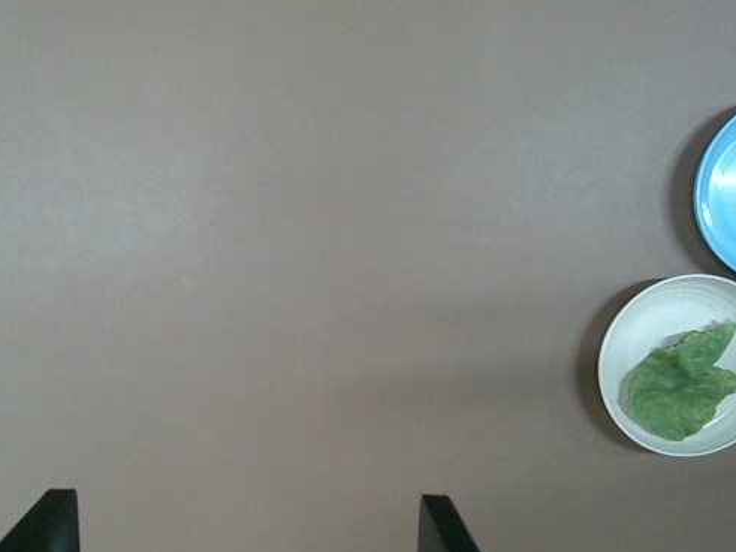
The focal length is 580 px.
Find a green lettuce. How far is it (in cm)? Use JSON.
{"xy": [678, 388], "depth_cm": 63.0}
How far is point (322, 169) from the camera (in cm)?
62.2
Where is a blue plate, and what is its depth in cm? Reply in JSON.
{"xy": [727, 177], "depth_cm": 61.2}
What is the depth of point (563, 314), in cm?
63.6
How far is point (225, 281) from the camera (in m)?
0.634
